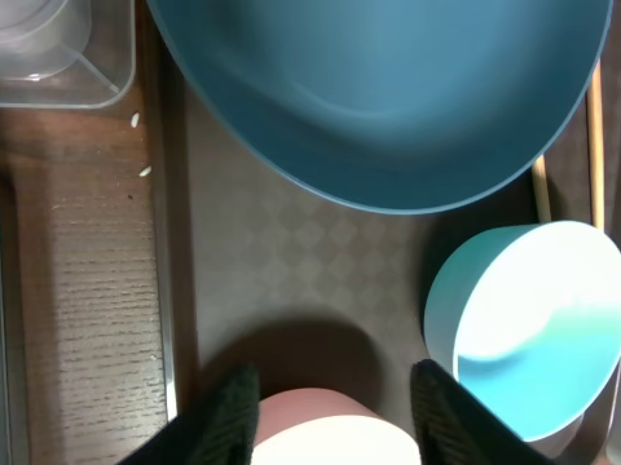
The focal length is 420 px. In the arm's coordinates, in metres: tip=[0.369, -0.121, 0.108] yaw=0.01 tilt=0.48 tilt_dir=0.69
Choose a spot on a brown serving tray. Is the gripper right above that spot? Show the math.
Brown serving tray: pixel (296, 273)
Spot straight below the gripper: (239, 268)
Gap right in the image ≈ 0.029 m
Gap up in the image ≈ -0.005 m
Image right, in the arm's axes = (cos(yaw), sin(yaw)) = (cos(0.01), sin(0.01)) = (1.000, 0.010)
Image up, in the arm's axes = (-sin(yaw), cos(yaw)) = (-0.010, 1.000)
Move = gap right × image right + gap up × image up = 0.029 × (1.000, 0.010) + (-0.005) × (-0.010, 1.000) = (0.029, -0.005) m
Target = tip + move = (0.369, -0.121) + (0.029, -0.005) = (0.398, -0.126) m
Distance to move = √(0.029² + (-0.005)²) = 0.029 m
Lined up (within 0.02 m)? 0.029 ≥ 0.02, so no
